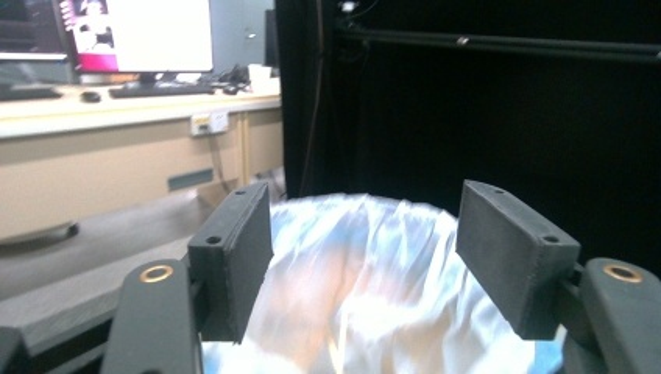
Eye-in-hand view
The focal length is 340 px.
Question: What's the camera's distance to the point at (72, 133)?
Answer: About 117.8 cm.

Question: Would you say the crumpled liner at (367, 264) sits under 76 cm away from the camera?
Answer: Yes.

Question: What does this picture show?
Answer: A gripper's two dark jaws are held open in front of a translucent plastic liner, with a desk and monitors on the left and a black backdrop behind.

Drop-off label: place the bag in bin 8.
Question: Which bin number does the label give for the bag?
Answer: The label says bin 8.

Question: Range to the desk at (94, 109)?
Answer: About 121.2 cm.

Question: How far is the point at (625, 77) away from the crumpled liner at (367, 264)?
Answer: About 91.6 cm.

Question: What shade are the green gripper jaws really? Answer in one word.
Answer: Gray

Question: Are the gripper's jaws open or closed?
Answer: Open, spread apart

